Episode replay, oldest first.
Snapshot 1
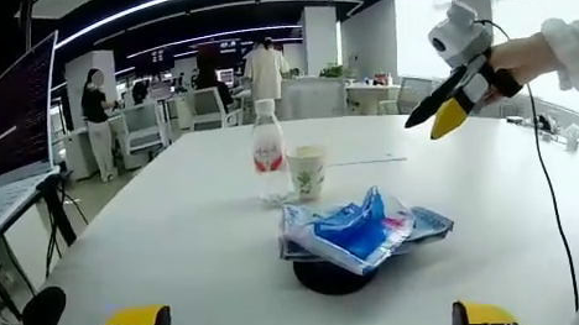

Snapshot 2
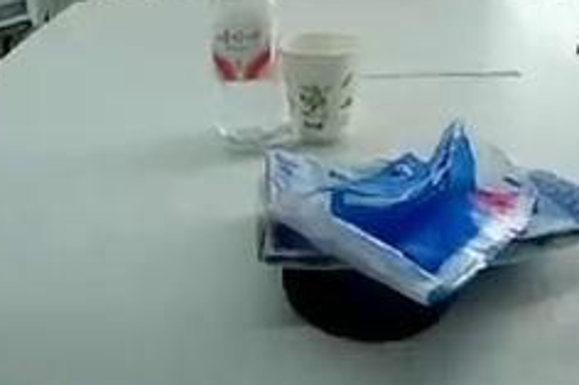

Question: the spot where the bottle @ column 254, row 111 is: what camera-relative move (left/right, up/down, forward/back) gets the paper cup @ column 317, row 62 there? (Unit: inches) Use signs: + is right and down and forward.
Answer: (-2.1, 1.4, 0.6)

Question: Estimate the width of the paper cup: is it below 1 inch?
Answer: No

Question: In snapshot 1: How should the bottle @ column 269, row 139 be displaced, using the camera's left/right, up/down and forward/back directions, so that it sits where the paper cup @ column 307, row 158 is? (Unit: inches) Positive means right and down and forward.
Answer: (2.3, 1.1, 0.9)

